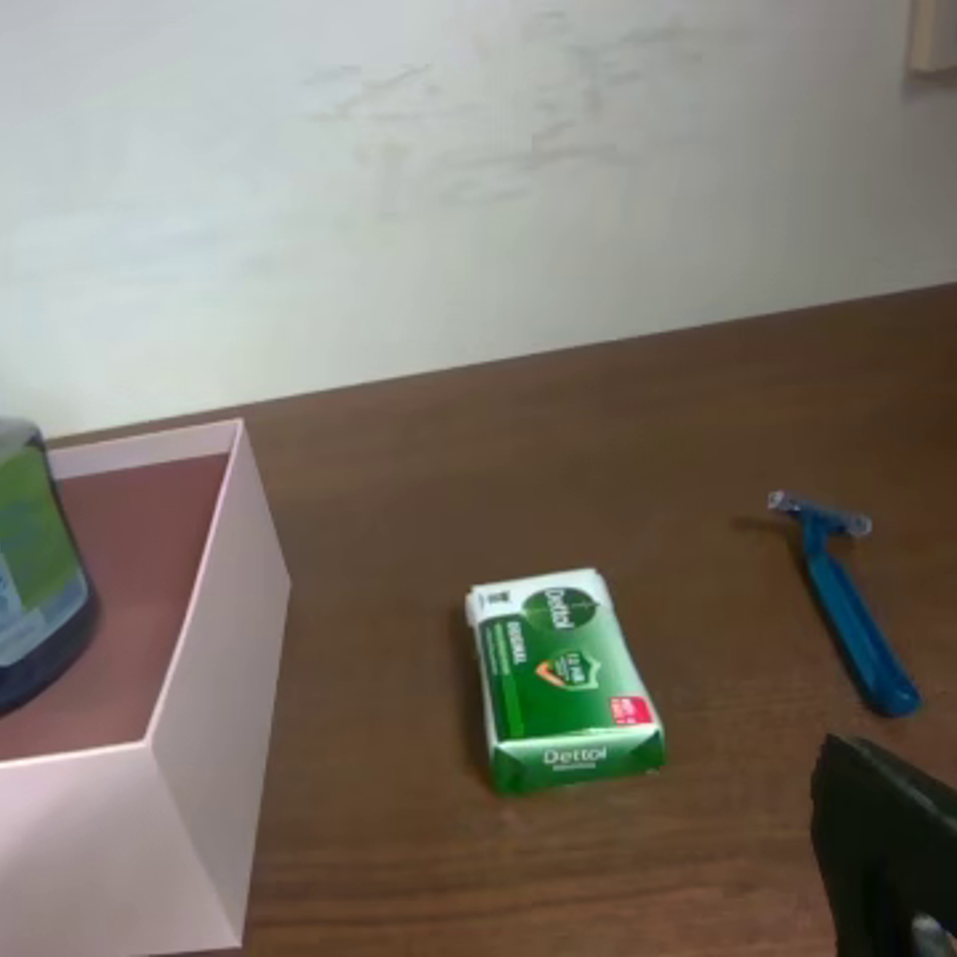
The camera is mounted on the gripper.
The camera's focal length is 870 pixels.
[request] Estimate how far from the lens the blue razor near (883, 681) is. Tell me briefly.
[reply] Close to 11.6 in.
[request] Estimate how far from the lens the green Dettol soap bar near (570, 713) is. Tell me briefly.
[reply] Close to 11.4 in.
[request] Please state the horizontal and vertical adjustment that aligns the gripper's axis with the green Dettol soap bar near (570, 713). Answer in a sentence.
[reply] It's 2.8 in to the right and 4.8 in down.
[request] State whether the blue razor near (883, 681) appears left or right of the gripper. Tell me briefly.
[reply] Right, I think.
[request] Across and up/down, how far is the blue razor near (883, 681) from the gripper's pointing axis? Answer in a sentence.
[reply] Aligning the claw with the blue razor near (883, 681) in the end effector's frame takes 7.2 in to the right and 4.6 in down.
